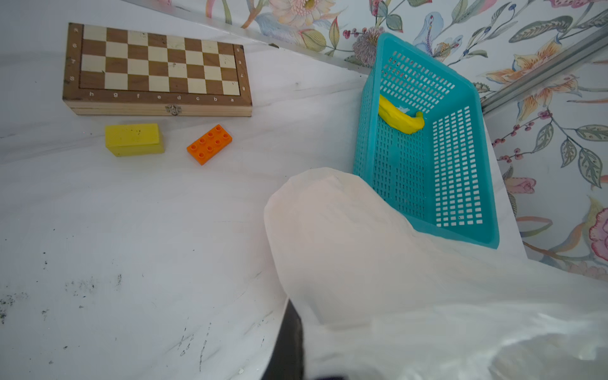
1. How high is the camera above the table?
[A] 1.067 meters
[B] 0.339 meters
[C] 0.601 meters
[B]
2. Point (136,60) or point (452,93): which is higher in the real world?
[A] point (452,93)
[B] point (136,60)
[A]
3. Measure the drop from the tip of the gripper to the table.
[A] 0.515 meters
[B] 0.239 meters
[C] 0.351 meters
[B]
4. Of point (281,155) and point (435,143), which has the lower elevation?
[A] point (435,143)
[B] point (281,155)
[B]
